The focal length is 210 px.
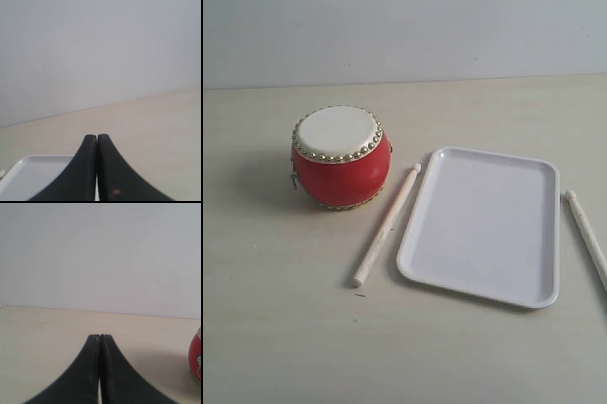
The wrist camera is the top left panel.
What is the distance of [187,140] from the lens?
1.500 ft

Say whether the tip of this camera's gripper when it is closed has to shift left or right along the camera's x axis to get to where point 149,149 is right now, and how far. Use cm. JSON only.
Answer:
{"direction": "right", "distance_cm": 10.8}

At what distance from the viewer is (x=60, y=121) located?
66.8cm

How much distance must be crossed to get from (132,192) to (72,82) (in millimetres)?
614

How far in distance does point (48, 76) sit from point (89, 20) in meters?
0.215

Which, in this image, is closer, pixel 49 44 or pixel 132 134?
pixel 132 134

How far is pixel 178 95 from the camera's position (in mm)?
664

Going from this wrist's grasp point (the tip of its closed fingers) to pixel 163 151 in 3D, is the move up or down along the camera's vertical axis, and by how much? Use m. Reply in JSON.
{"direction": "down", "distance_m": 0.078}

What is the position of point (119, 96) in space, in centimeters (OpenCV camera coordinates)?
(6.3, -1.5, 70.0)

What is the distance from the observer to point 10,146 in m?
0.588

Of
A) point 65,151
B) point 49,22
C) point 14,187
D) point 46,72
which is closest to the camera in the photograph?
point 14,187

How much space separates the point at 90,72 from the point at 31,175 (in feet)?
1.113

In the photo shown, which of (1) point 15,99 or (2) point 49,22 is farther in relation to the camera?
(1) point 15,99

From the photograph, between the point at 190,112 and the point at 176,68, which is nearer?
the point at 190,112

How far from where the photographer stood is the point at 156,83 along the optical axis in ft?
2.236

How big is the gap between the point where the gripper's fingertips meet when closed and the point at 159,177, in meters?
0.301

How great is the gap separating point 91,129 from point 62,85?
18.5 centimetres

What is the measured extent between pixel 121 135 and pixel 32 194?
0.238m

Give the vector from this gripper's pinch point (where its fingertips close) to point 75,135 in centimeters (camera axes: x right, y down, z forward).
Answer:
(-6.7, 6.7, 44.9)

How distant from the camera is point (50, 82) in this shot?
662 millimetres

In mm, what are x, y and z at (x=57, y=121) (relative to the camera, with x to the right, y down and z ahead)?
(-140, 68, 675)

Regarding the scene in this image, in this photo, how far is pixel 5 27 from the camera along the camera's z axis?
570mm

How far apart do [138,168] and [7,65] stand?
0.483 m

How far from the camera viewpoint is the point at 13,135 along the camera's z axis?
65.0 cm

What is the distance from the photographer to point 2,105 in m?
0.698

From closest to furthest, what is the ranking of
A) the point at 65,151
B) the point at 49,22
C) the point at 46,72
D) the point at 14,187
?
the point at 14,187 → the point at 65,151 → the point at 49,22 → the point at 46,72

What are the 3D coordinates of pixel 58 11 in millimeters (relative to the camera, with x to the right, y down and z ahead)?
(-116, -242, 553)
